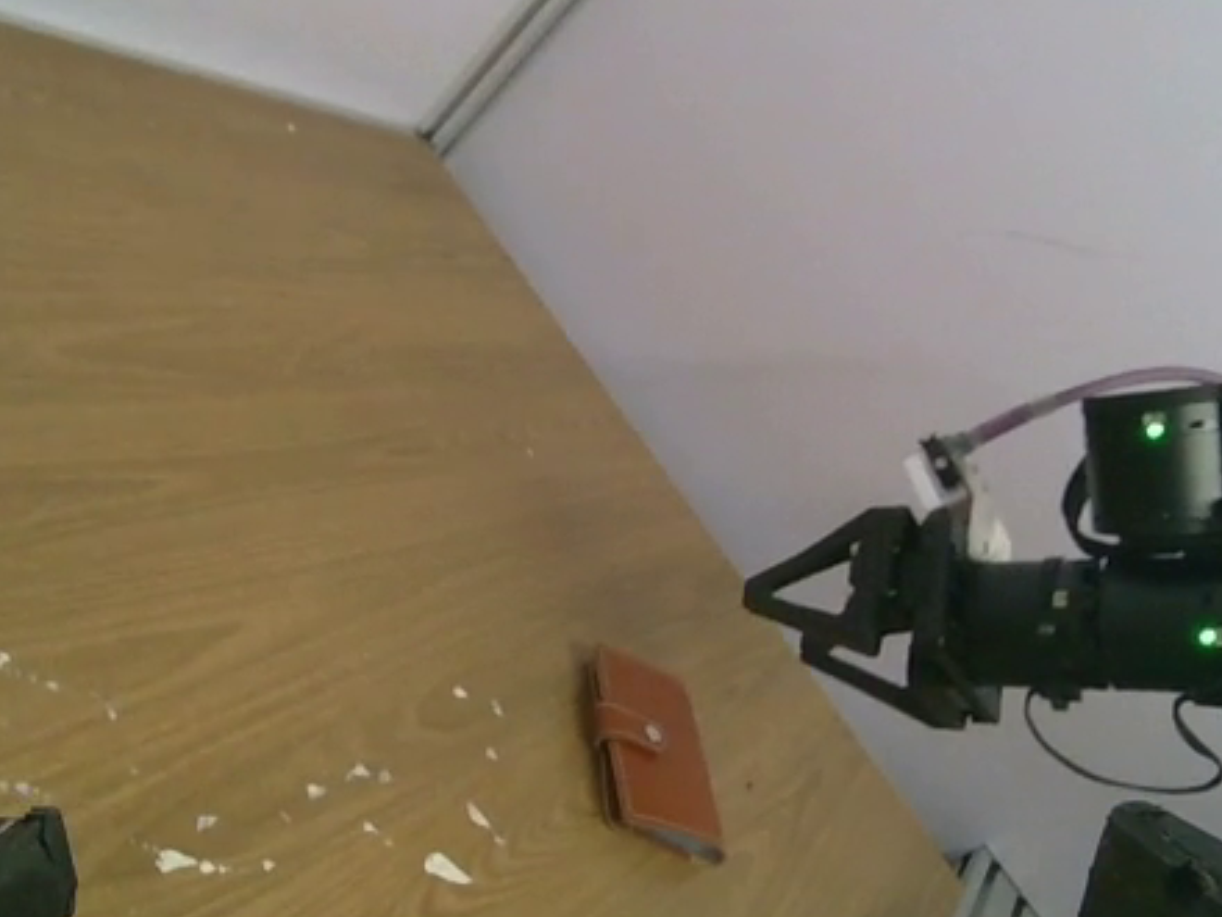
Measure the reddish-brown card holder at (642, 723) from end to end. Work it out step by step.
Real size: about 10.1 cm
Endpoints: (628, 657), (669, 847)
Size in pixels = sqrt((669 - 628)^2 + (847 - 657)^2) = 194 px
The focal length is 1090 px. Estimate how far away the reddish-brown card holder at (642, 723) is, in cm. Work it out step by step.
Depth = focal length * real size / size in pixels = 1090 * 10.1 / 194 = 56.7 cm
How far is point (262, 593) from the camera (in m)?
0.453
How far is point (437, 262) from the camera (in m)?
0.768
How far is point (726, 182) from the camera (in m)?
0.827
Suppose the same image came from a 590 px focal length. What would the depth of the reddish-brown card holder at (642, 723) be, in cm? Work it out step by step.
Depth = focal length * real size / size in pixels = 590 * 10.1 / 194 = 30.7 cm
